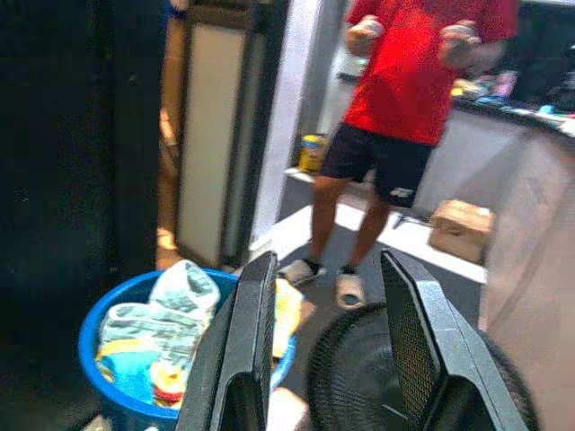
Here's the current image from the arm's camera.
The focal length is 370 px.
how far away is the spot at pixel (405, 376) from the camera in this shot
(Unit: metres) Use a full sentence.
From the lens, the spot at pixel (405, 376) is about 0.087 metres away.

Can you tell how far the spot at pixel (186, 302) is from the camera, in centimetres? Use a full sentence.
From the lens, the spot at pixel (186, 302) is about 62.7 centimetres away.

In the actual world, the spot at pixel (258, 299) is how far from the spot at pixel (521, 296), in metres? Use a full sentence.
Taking depth into account, the spot at pixel (258, 299) and the spot at pixel (521, 296) are 1.353 metres apart.

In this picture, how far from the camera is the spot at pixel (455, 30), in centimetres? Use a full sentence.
The estimated depth of the spot at pixel (455, 30) from the camera is 96.7 centimetres.

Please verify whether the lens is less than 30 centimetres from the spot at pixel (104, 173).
no

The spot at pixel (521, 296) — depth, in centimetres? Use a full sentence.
In this image, the depth of the spot at pixel (521, 296) is roughly 117.2 centimetres.

